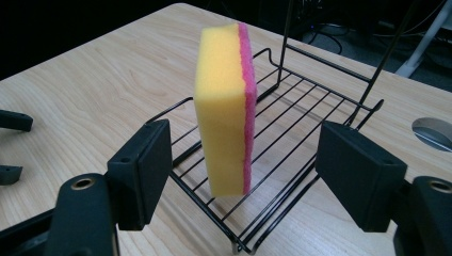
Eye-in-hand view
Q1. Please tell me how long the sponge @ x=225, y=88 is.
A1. Approximately 11.8 centimeters.

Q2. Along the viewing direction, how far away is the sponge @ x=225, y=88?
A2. It's 10.5 centimeters away.

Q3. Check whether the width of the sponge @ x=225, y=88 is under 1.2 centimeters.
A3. No

